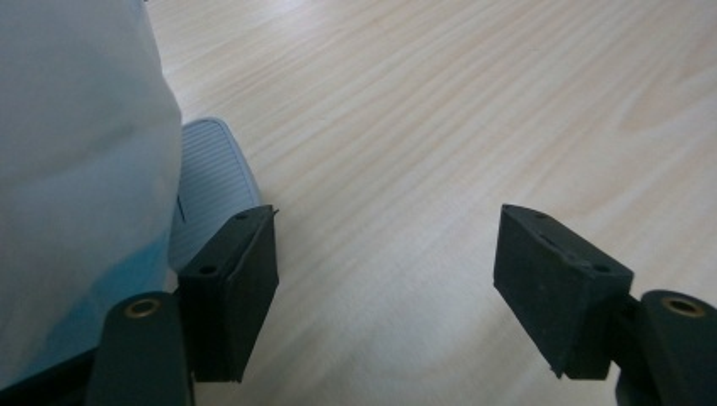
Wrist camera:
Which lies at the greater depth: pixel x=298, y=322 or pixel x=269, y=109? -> pixel x=269, y=109
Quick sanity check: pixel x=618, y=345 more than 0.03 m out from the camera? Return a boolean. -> True
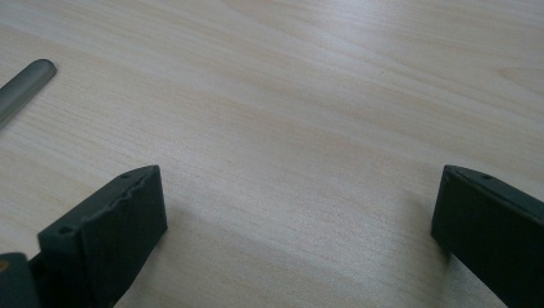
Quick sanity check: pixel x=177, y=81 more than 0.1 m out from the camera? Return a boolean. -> True
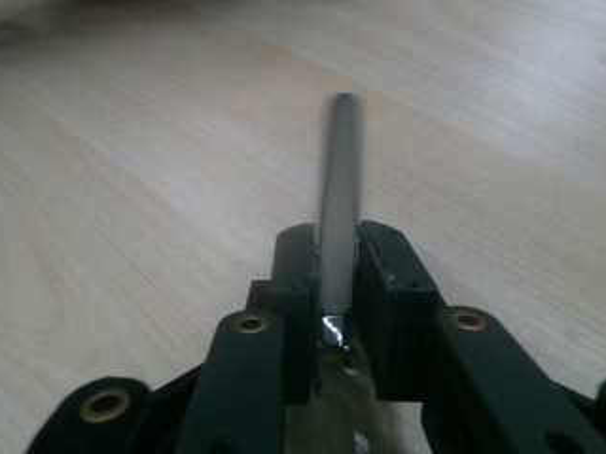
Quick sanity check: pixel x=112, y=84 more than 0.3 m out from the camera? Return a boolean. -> False
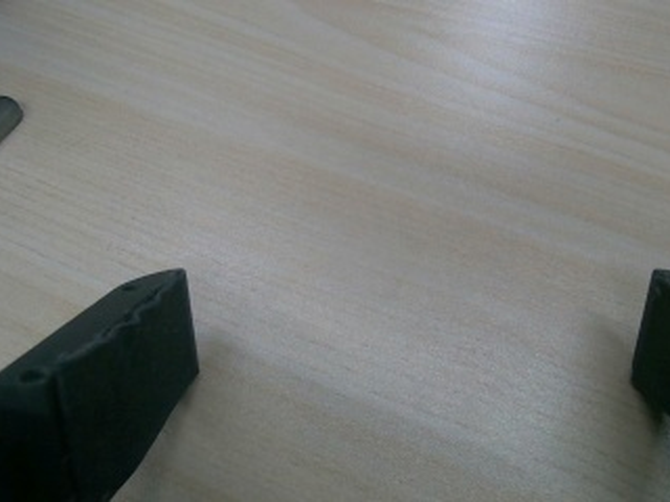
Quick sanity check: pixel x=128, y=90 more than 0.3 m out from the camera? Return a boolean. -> False
